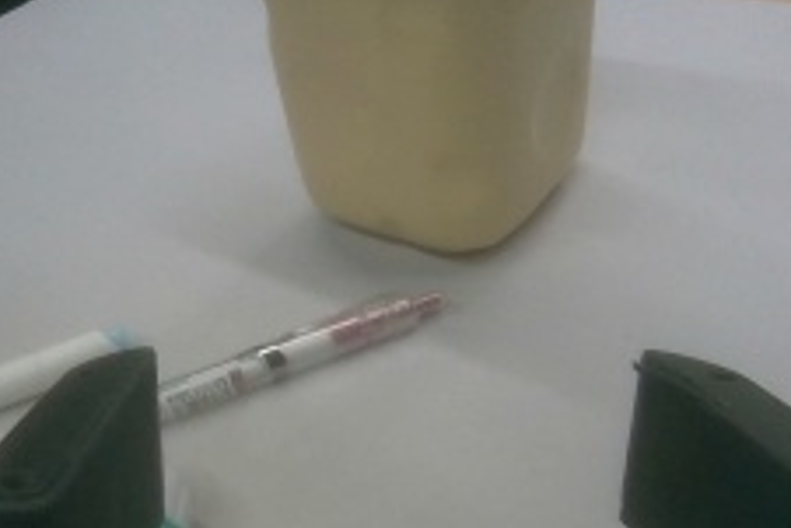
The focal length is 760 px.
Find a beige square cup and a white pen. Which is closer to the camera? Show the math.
Beige square cup: at (432, 19), depth ≈ 19.2 cm
White pen: at (390, 316), depth ≈ 23.2 cm
Comparison: 19.2 < 23.2
Closer: beige square cup
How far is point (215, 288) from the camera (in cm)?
26.7
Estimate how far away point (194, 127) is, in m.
0.35
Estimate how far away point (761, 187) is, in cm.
25.5
